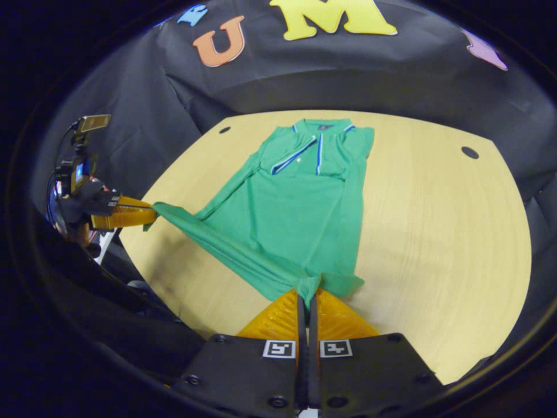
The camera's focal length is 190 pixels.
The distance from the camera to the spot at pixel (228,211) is 14.1 inches.
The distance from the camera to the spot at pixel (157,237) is 15.9 inches.
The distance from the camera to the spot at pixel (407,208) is 9.5 inches.
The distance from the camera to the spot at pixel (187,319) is 9.6 inches.
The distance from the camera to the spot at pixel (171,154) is 37.1 inches.
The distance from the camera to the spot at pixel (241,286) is 10.1 inches.
